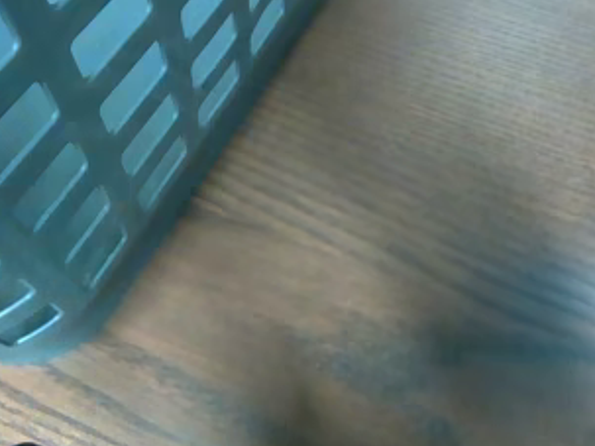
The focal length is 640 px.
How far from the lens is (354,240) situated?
9.80 inches

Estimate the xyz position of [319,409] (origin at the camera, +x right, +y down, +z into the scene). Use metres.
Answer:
(0.008, 0.065, 0.220)

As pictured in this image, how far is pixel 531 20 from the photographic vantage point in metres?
0.296

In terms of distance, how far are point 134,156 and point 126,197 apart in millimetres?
13

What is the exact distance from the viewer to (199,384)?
227mm

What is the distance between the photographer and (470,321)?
232 mm

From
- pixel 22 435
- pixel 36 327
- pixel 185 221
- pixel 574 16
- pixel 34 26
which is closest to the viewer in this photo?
pixel 34 26

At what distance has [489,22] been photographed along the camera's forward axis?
297 millimetres

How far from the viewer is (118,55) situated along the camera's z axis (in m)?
0.156

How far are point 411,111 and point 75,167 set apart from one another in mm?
152

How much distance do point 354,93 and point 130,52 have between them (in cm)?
13.8

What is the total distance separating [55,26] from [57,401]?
143 millimetres

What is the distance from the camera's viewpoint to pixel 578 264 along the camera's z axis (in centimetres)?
24.0

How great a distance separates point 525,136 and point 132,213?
0.165m

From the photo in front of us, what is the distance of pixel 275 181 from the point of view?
0.862ft

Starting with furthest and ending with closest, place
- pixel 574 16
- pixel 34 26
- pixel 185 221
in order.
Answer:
pixel 574 16 > pixel 185 221 > pixel 34 26

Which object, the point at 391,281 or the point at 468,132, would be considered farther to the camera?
the point at 468,132

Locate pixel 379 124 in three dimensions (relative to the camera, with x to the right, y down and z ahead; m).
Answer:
(0.036, -0.042, 0.273)

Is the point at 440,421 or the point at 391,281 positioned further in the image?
the point at 391,281

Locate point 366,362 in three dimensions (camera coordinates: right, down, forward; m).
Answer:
(0.025, 0.050, 0.227)

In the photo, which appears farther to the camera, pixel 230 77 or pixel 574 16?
pixel 574 16

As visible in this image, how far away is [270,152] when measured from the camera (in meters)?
0.269
